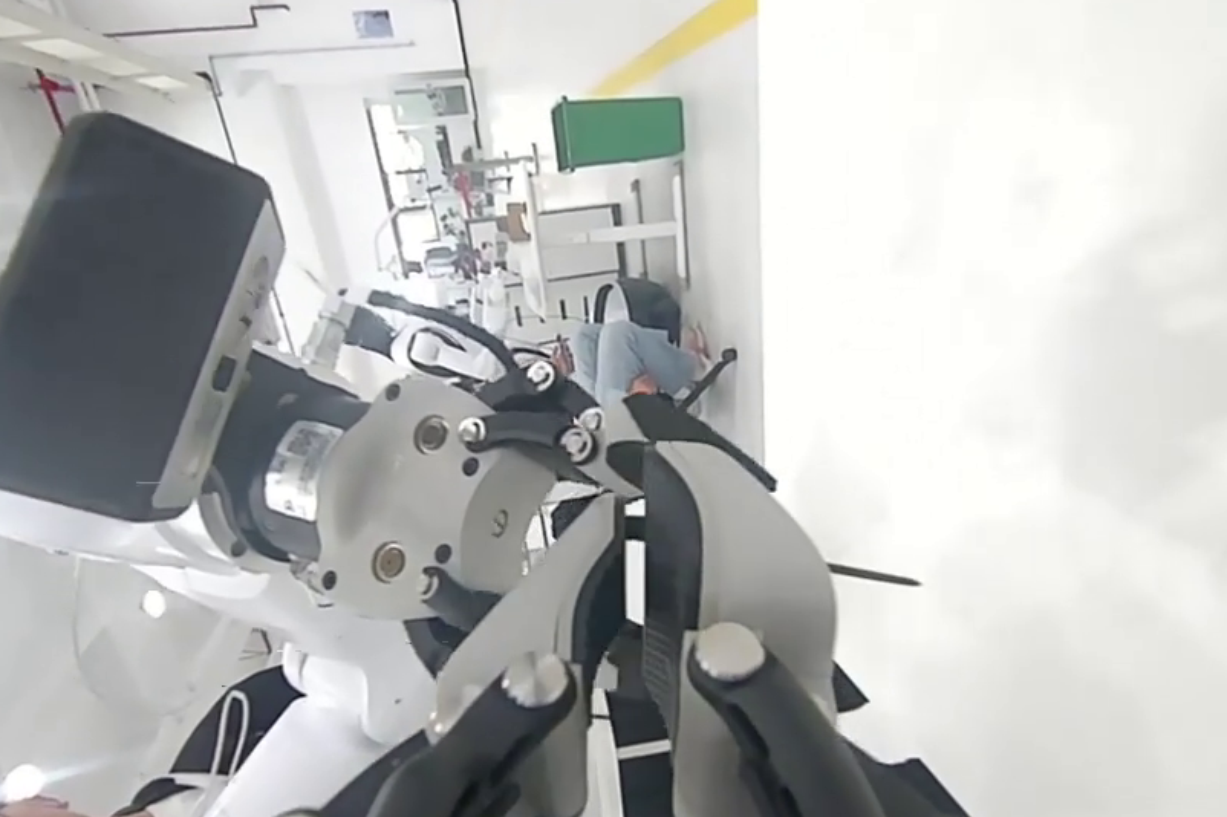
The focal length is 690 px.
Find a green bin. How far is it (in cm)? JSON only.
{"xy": [594, 129], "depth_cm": 245.5}
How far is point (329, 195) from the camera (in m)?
6.108
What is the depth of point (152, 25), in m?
5.461
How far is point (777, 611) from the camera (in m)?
0.102
